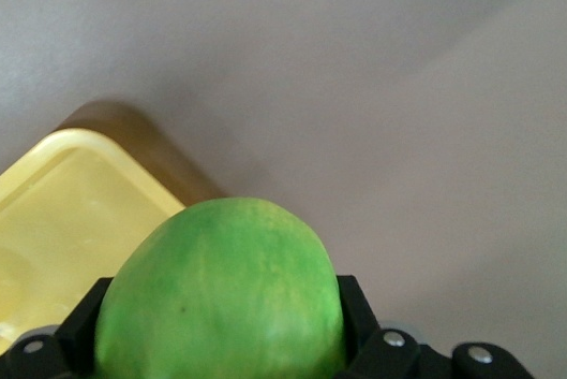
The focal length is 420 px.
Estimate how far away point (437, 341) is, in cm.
44.1
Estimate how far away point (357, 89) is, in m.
0.300
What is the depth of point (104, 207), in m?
0.334
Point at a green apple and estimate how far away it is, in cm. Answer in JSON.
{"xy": [224, 304], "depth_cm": 11.0}
